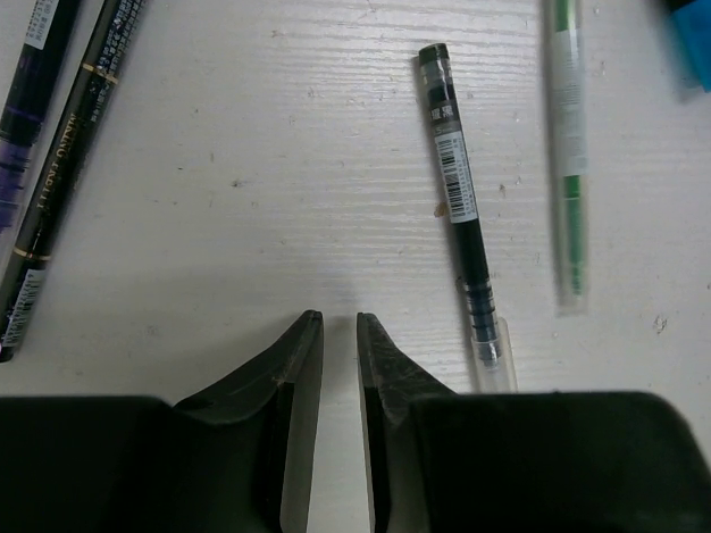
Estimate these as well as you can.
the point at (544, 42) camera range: 15.6cm
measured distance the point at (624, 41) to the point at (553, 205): 6.3cm
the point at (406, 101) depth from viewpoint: 15.0cm
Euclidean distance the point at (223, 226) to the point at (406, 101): 7.4cm
